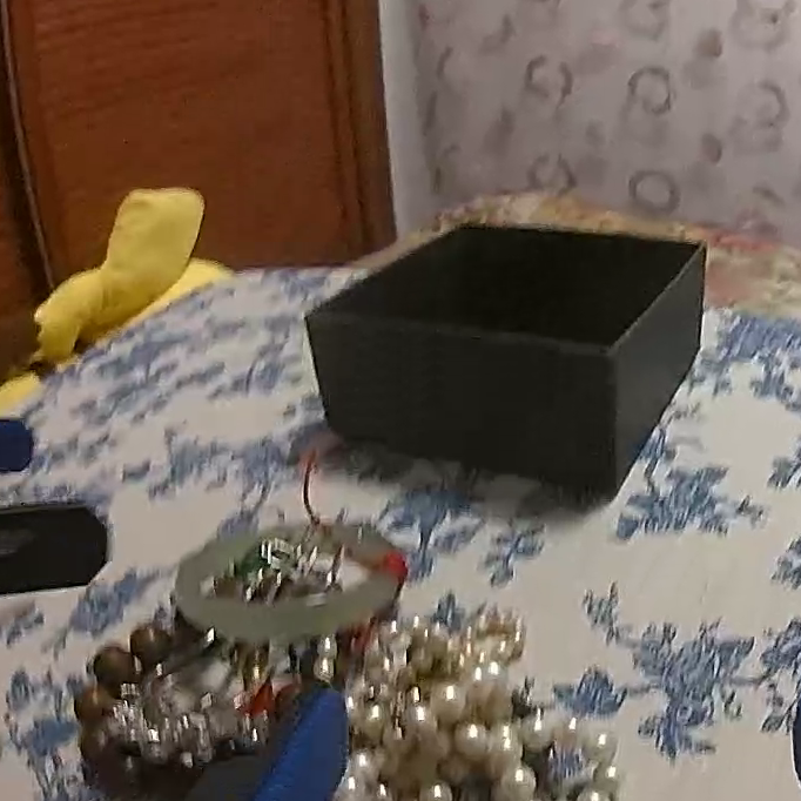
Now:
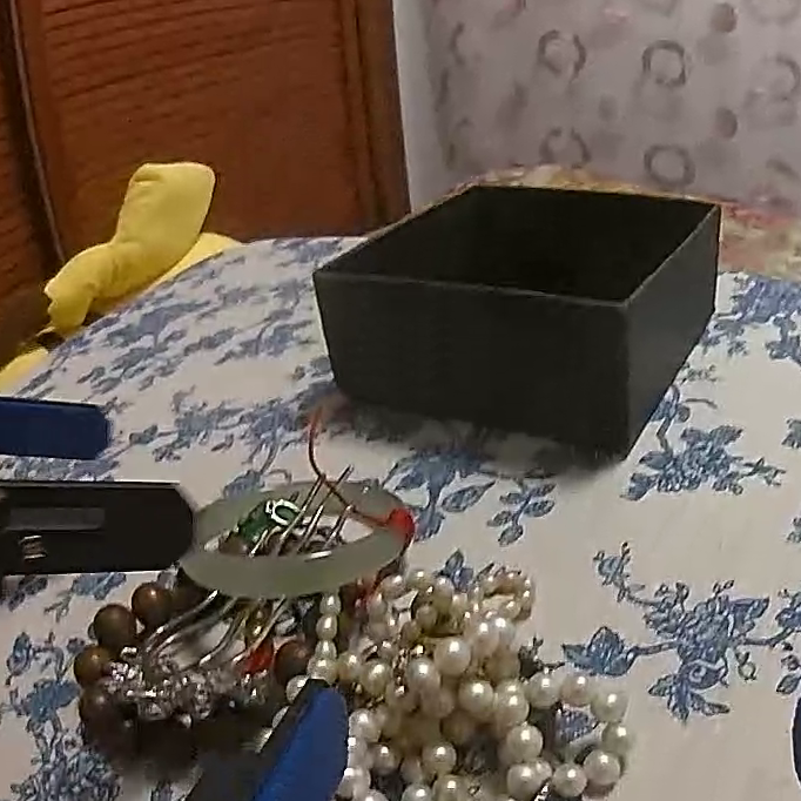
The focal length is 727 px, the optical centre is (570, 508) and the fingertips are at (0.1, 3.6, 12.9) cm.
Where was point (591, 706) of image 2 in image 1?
[582, 747]
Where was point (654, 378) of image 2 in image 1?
[642, 415]
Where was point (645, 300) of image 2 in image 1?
[631, 343]
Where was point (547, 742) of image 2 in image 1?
[540, 782]
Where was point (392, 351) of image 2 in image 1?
[385, 391]
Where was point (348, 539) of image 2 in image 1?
[343, 583]
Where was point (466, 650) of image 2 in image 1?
[461, 696]
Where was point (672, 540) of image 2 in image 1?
[659, 582]
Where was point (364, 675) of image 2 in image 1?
[362, 719]
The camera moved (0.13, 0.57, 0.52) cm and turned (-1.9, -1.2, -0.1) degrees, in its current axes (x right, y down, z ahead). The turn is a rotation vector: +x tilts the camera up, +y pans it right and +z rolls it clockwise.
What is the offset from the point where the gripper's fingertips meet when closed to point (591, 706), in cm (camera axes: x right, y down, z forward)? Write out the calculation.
Match in image 1: (582, 747)
Lens distortion: too large to triangulate
Estimated depth ≈ 15.7 cm
Right of the camera = (x - centre x) * depth / focal length = (591 - 570) * 15.7 / 727 = 0.5 cm
Down from the camera = (y - centre y) * depth / focal length = (706 - 508) * 15.7 / 727 = 4.3 cm
From the fingertips = (right, down, depth) - fingertips = (0.5, 4.3, 15.7) - (0.1, 3.6, 12.9) = (0.4, 0.7, 2.8) cm
Between the fingers? no
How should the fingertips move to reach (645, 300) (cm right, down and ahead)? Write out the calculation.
Match in image 1: (631, 343)
Lens distortion: too large to triangulate
Estimated depth ≈ 22.9 cm
Right of the camera ≈ 2.4 cm
Down from the camera ≈ -6.8 cm
From the fingertips = (right, down, depth) - fingertips = (2.4, -6.8, 22.9) - (0.1, 3.6, 12.9) = (2.3, -10.4, 10.0) cm
Between the fingers? no
